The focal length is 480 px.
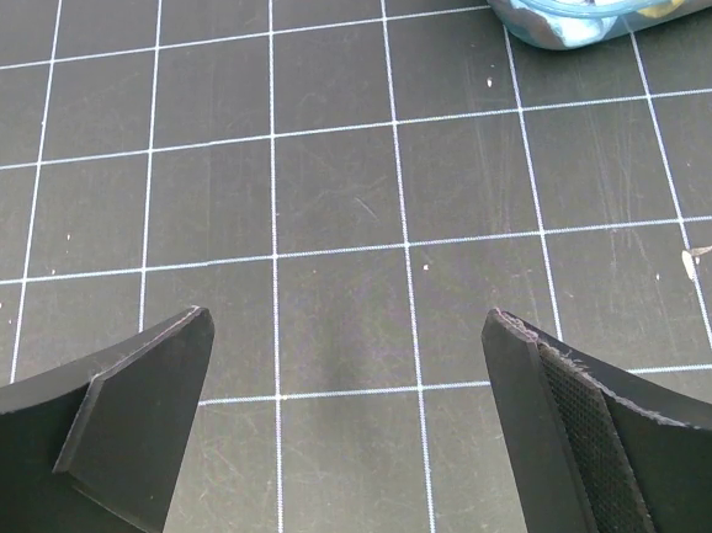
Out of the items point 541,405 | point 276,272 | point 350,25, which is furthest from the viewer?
point 350,25

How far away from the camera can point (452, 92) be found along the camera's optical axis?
1.337 ft

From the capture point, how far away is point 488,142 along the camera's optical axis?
0.393 metres

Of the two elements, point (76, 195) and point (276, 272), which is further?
point (76, 195)

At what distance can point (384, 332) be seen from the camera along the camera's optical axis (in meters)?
0.359

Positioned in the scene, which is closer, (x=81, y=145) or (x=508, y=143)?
(x=508, y=143)

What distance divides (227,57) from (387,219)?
8.54 inches

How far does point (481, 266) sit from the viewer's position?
36.6 centimetres

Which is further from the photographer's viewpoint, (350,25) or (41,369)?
(350,25)

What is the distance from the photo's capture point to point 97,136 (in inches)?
16.83

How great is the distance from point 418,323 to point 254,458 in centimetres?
15.3

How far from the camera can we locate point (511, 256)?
0.366 meters

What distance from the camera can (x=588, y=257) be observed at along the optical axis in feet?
1.183

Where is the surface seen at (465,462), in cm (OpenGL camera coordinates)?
(7.5, -13.5, -33.1)

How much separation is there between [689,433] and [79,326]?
16.34 inches

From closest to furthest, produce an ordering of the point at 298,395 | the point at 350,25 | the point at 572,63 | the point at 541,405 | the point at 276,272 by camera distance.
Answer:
the point at 541,405 → the point at 298,395 → the point at 276,272 → the point at 572,63 → the point at 350,25

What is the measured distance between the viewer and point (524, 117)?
1.299 ft

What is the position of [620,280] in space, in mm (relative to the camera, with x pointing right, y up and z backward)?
(195, -10, -354)

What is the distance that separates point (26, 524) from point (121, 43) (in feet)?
1.605

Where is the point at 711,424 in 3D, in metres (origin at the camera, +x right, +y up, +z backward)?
(0.052, -0.023, -0.070)

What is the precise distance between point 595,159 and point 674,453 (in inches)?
14.47

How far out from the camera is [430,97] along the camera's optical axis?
1.339ft

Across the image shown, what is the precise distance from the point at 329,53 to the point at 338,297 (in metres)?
0.222
